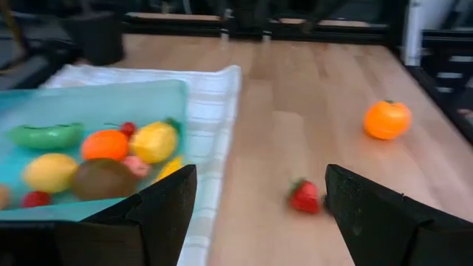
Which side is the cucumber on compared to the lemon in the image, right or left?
left
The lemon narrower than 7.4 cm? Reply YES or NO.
YES.
